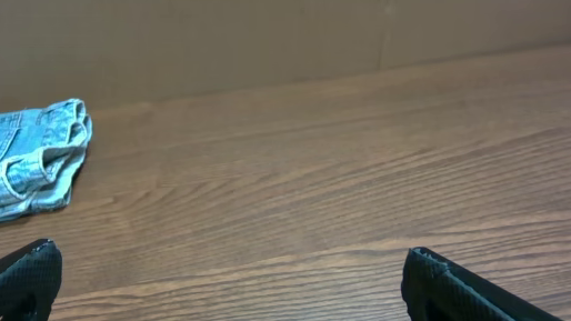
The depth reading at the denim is 13.9 in.
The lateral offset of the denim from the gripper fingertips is 8.6 in left.
